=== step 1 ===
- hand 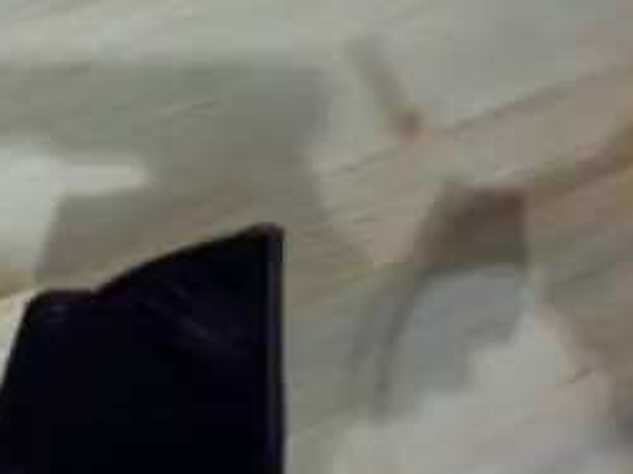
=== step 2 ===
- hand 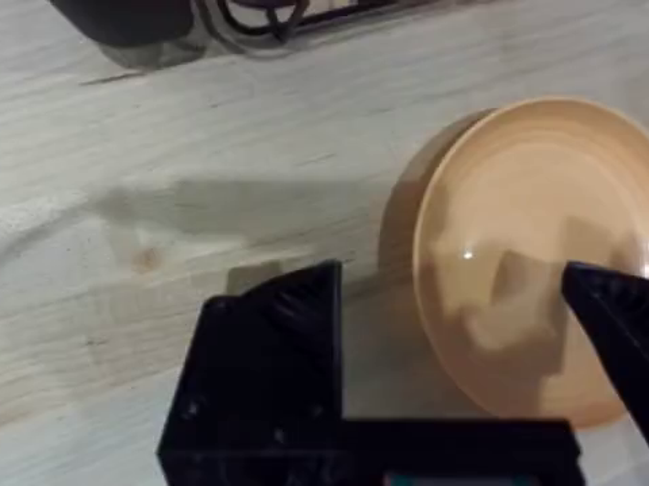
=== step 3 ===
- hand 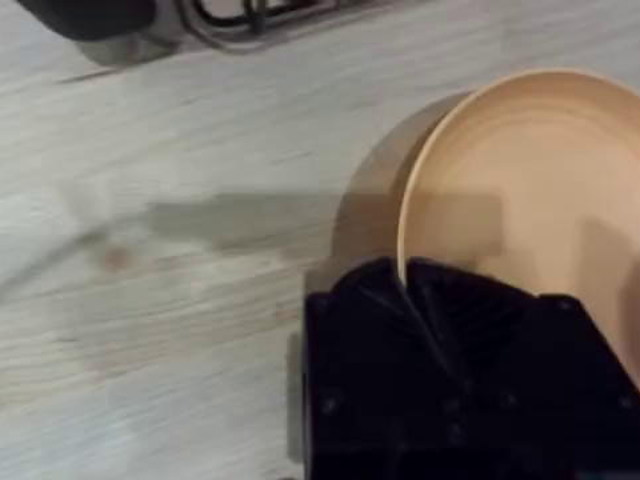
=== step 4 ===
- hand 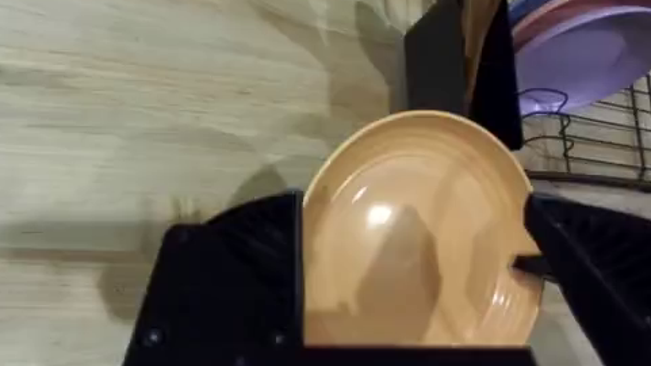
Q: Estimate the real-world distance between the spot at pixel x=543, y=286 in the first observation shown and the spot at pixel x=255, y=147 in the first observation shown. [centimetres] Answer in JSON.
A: {"result_cm": 13.5}
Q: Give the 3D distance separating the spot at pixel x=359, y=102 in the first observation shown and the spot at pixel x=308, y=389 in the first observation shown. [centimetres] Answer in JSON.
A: {"result_cm": 11.6}
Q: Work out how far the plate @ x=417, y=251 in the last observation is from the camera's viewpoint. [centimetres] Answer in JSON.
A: {"result_cm": 24.7}
